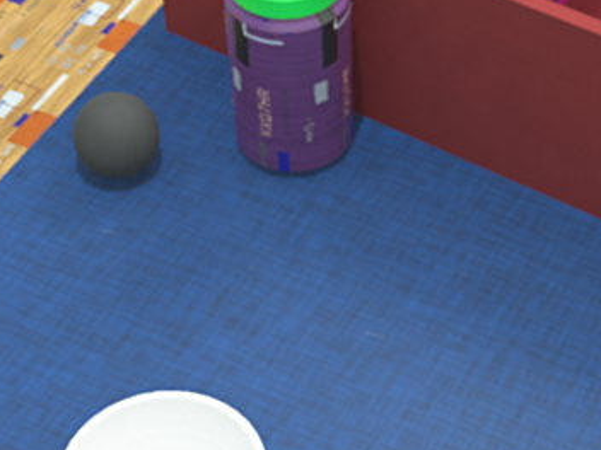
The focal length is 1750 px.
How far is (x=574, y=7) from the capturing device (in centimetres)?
102.3

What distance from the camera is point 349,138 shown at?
94.3 cm

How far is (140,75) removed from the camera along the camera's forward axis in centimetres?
99.8

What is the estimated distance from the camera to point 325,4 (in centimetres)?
86.3

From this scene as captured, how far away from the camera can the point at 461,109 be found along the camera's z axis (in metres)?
0.918

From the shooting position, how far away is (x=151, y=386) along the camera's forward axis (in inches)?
33.21

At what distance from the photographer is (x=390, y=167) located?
3.085 feet

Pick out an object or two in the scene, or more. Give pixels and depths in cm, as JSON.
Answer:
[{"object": "ball", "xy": [116, 135], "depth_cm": 90.9}, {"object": "jar", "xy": [289, 48], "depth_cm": 87.0}]

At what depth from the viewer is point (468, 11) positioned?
869 millimetres
